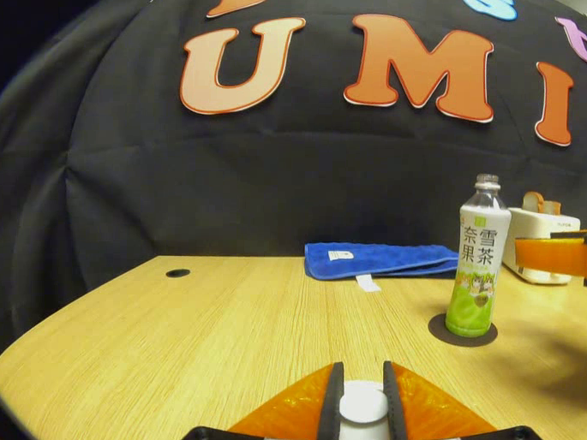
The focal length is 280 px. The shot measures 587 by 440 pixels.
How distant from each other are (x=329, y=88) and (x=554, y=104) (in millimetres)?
619

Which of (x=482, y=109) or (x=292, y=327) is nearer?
(x=292, y=327)

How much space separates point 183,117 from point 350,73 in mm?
406

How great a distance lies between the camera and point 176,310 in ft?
1.248

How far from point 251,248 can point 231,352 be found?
0.404 meters

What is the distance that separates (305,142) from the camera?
1.950 feet

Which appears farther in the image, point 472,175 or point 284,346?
point 472,175

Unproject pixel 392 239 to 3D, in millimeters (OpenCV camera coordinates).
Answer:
(236, 50, 621)

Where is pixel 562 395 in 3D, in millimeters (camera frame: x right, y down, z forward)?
(237, 183, 104)

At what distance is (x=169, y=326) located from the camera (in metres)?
0.326

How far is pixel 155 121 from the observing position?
604mm

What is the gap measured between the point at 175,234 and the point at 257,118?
1.230ft

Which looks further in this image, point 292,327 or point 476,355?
point 292,327

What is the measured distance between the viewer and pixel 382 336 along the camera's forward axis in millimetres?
288

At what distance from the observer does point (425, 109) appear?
1.748 feet

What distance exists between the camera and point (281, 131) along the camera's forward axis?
59.4cm

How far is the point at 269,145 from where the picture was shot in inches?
23.80
